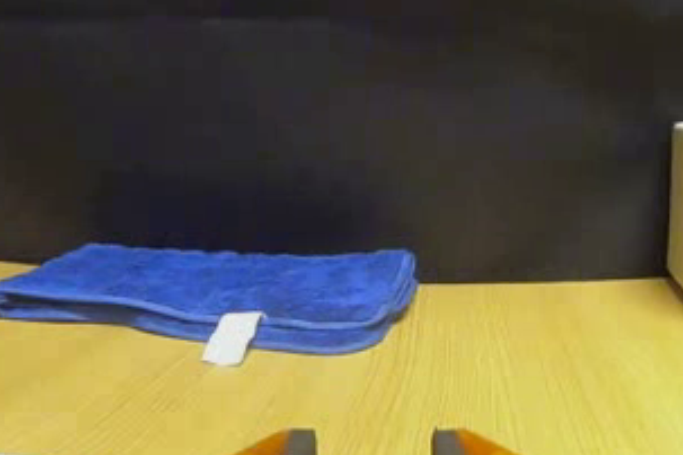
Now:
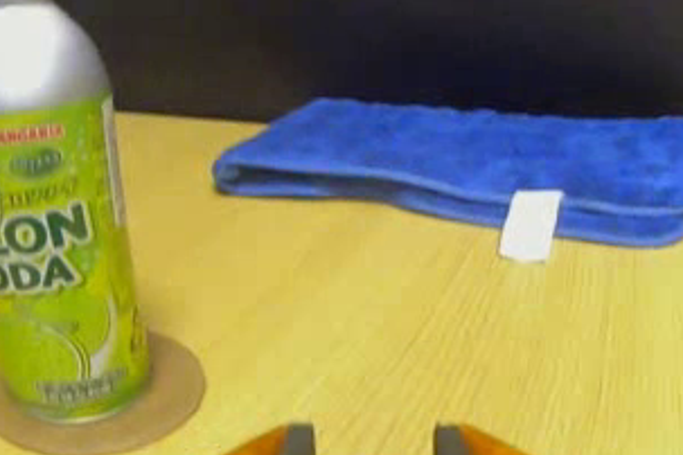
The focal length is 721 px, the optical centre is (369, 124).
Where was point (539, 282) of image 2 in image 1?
[232, 383]
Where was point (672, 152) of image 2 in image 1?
[376, 277]
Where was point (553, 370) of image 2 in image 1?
[212, 446]
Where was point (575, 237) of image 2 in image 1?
[269, 347]
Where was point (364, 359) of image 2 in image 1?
[67, 438]
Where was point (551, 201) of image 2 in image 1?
[251, 319]
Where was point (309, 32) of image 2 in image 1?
[72, 183]
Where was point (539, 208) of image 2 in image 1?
[241, 325]
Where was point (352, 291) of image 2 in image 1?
[73, 392]
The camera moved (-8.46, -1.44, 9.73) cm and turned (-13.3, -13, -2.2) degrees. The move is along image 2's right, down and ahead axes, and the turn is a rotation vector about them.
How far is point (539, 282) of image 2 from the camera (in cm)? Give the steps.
Same point in image 1: (232, 383)
Lens distortion: too large to triangulate
Depth: about 37.6 cm
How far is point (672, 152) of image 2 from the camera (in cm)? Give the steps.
Same point in image 1: (376, 277)
Lens distortion: too large to triangulate
Depth: about 51.7 cm
